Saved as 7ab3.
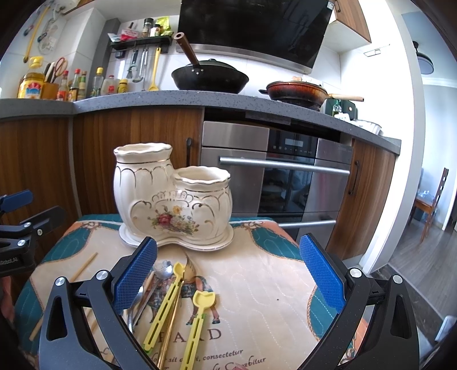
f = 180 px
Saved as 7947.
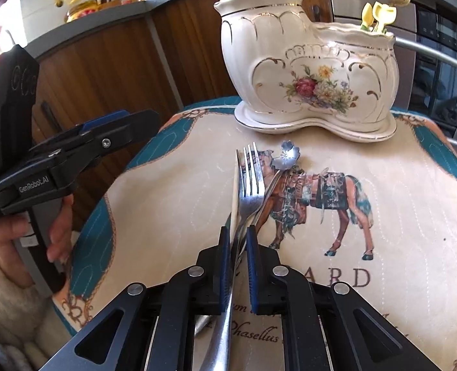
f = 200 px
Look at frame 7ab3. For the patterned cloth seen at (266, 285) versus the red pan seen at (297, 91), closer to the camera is the patterned cloth.
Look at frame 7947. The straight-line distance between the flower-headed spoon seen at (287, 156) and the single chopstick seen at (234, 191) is 53 mm.
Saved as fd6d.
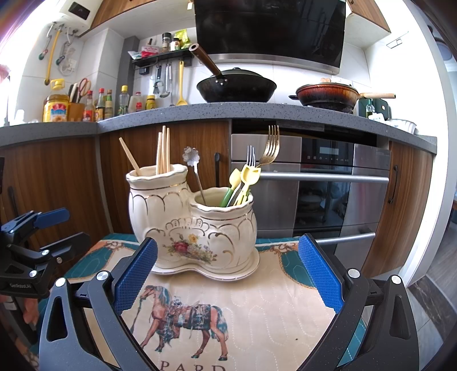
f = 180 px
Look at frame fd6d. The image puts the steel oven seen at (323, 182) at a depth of 471 mm.
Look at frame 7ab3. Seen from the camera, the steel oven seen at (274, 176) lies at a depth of 553 mm.
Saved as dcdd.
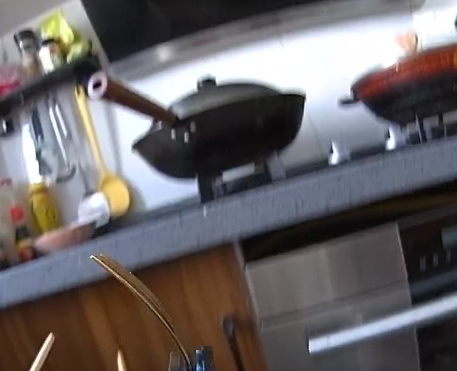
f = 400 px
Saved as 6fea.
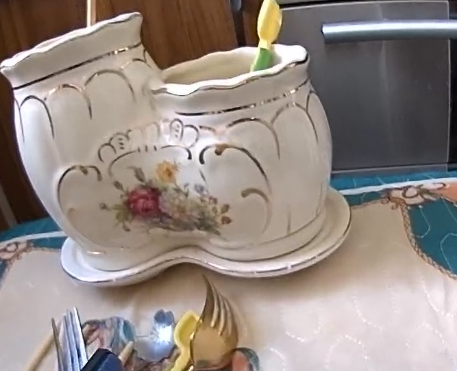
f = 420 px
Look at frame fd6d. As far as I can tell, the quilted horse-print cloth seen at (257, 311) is 166 mm from the camera.
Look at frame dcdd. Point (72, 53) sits 961 mm from the camera.
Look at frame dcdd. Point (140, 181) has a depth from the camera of 1048 mm.
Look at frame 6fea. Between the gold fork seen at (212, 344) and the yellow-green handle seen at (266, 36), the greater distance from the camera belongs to the yellow-green handle.
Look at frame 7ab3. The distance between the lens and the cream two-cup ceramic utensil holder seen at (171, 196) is 212 mm.
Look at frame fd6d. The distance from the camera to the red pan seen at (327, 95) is 568 mm.
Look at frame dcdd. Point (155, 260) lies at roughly 453 mm from the camera.
